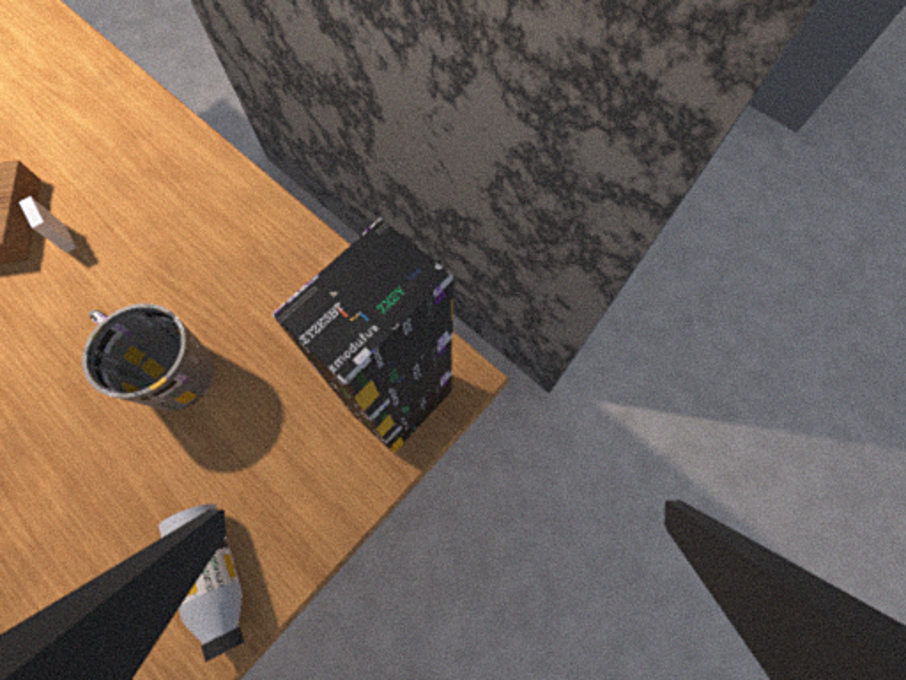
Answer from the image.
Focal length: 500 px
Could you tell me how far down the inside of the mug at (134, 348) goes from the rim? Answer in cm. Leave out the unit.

6.9

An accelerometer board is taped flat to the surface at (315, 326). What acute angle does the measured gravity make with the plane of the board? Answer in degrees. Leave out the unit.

90

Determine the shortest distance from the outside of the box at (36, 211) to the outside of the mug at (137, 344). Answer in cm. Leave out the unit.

12.8

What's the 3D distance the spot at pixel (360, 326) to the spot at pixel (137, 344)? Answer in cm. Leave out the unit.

34.8

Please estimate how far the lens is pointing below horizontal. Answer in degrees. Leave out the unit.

69

